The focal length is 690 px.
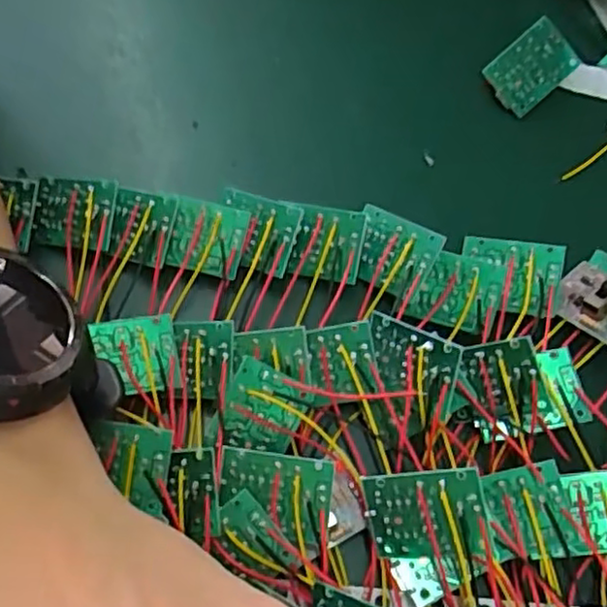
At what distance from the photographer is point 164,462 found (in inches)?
8.05

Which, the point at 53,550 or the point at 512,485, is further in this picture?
the point at 512,485

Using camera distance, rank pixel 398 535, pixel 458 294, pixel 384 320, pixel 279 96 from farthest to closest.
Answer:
1. pixel 279 96
2. pixel 458 294
3. pixel 384 320
4. pixel 398 535

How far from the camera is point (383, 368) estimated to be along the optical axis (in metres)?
0.23

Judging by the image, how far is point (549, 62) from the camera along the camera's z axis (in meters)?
0.31

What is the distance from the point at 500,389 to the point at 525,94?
0.14 metres

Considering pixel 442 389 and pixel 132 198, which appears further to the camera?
pixel 132 198

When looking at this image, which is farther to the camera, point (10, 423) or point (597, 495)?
point (597, 495)

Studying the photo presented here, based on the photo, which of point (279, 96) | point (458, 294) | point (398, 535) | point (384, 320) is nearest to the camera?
point (398, 535)

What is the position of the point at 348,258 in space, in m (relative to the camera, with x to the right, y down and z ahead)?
(0.016, -0.016, 0.253)

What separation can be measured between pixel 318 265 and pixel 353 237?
0.055ft

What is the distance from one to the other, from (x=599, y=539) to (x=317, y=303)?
121 mm

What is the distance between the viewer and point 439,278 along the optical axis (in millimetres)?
255

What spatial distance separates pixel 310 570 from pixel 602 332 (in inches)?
5.14

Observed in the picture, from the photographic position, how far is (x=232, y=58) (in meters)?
0.49

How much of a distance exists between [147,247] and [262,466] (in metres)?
0.09

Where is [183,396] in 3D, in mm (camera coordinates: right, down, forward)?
(-40, 31, 230)

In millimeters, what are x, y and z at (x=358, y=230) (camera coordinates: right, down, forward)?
(20, -26, 251)

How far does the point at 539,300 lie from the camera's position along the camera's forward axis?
0.838ft

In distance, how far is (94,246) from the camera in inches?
9.94

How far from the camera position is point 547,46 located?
0.31m

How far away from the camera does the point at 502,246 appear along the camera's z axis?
0.26 meters

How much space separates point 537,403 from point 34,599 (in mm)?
156
